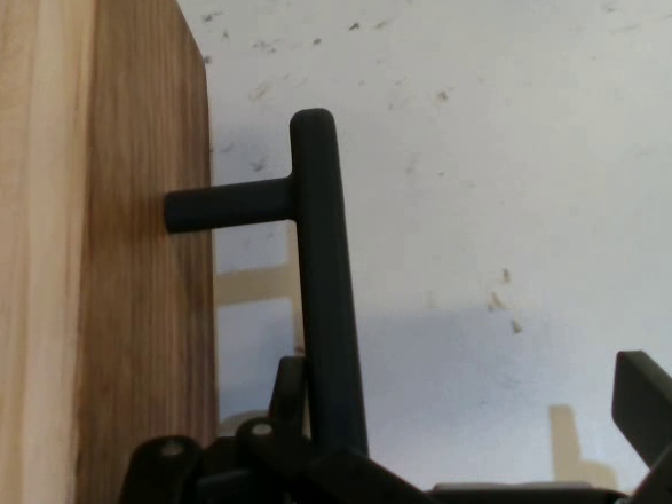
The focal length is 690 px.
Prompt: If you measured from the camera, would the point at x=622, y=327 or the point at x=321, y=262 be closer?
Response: the point at x=321, y=262

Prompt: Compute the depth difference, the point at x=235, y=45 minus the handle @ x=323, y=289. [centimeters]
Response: roughly 13 cm

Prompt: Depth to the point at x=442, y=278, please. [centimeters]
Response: roughly 26 cm

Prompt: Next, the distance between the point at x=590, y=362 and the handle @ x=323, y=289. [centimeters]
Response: roughly 11 cm

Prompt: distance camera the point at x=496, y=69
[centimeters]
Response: roughly 30 cm

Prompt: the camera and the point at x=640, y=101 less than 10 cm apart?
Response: no

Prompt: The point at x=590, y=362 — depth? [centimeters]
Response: roughly 25 cm

